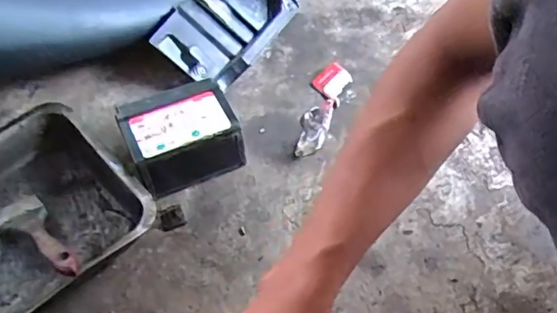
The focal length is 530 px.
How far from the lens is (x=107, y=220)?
1.812 feet

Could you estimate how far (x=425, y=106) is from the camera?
13.86 inches

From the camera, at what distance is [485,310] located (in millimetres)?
474

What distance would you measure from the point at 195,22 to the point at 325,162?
24.9cm

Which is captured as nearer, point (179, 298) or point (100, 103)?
point (179, 298)

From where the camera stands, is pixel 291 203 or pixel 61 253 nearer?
pixel 61 253

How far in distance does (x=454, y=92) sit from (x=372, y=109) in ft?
0.19

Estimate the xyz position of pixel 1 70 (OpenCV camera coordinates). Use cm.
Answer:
(-33.8, -10.6, 69.1)

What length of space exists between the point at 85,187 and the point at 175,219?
101mm

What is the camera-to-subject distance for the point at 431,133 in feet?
1.18

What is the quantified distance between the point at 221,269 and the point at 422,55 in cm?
28.5

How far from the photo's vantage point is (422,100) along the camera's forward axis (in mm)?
350

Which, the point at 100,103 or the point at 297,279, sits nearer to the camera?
the point at 297,279

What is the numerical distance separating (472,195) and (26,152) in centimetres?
47.1

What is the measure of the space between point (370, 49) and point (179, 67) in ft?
0.82

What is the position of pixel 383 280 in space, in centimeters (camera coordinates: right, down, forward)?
(10.2, 12.0, 50.0)

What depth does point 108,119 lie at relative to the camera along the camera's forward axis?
0.66 metres

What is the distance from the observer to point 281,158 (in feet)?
1.97

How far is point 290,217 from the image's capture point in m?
0.55

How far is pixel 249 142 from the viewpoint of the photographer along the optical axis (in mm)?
611

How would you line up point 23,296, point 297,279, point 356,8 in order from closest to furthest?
1. point 297,279
2. point 23,296
3. point 356,8

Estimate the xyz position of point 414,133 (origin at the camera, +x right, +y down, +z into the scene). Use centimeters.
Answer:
(9.5, -1.6, 35.7)

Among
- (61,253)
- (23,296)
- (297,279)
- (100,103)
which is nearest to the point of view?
(297,279)
